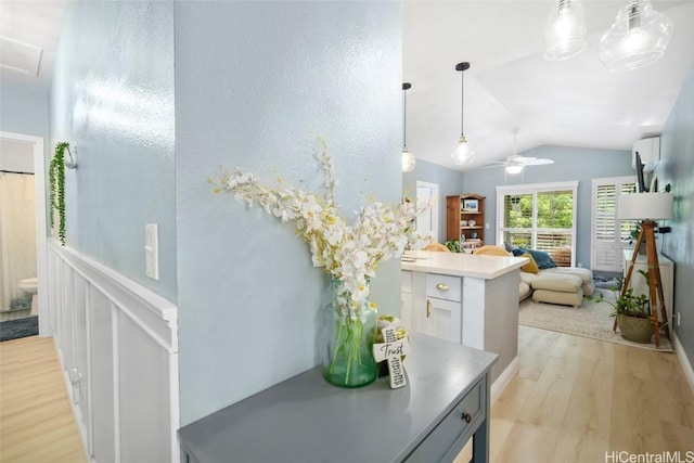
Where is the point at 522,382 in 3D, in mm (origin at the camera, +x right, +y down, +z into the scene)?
(1337, 1151, 2537)

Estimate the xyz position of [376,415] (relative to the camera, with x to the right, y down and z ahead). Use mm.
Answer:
(68, 417, 752)

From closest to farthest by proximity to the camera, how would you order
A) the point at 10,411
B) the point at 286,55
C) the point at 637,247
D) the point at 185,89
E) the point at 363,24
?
the point at 185,89
the point at 286,55
the point at 363,24
the point at 10,411
the point at 637,247

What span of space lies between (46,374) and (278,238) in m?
3.00

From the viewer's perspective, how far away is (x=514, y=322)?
2.66 meters

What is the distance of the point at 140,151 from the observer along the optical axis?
0.84 m

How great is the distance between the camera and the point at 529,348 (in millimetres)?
3174

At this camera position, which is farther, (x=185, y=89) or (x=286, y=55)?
(x=286, y=55)

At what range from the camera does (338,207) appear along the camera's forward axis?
1.03 meters

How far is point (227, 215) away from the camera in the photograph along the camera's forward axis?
75 centimetres

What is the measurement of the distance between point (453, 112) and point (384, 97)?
4.09m

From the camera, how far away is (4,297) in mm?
4133

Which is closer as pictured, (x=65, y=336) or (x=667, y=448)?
(x=667, y=448)

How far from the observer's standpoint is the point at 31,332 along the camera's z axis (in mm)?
3516

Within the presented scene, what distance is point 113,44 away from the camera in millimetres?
1067

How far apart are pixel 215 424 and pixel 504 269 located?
6.74ft

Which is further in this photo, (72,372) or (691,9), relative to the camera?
(691,9)

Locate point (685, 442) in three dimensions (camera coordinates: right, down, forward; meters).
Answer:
(1.88, 1.17, 1.84)

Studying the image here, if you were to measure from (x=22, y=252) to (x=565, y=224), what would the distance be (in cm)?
934

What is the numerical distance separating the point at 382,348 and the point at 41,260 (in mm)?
3914

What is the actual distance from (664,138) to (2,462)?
22.7 ft

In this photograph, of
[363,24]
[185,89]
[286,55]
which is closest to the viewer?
[185,89]

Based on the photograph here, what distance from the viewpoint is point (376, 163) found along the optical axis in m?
1.18
